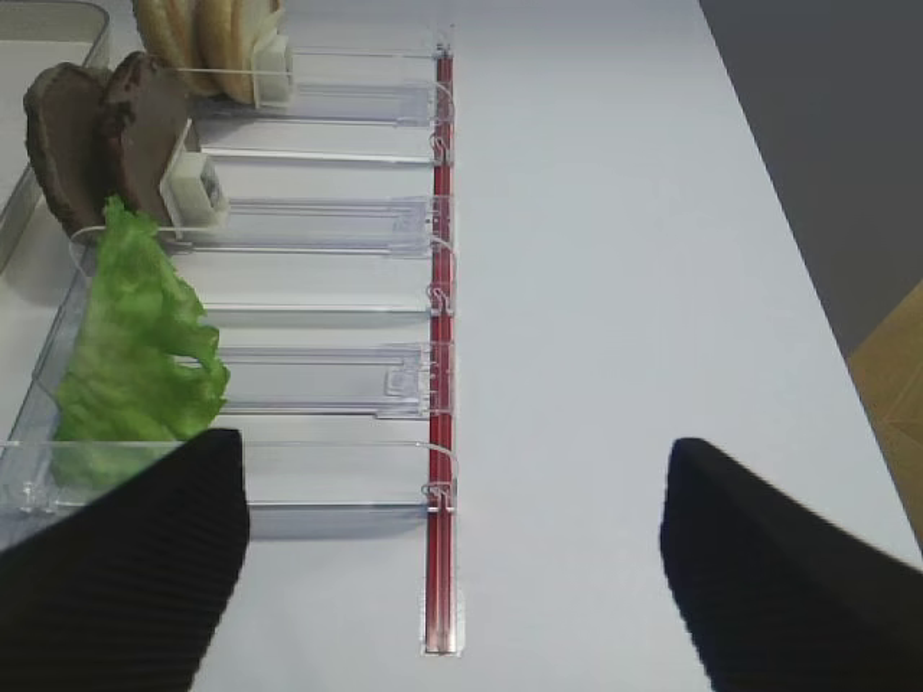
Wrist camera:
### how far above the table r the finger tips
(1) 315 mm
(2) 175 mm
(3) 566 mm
2

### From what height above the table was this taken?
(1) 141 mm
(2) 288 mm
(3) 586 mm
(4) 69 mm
2

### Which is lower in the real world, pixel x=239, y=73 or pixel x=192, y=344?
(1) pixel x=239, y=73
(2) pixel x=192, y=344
1

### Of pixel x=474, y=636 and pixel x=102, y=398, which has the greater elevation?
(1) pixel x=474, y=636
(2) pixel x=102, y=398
2

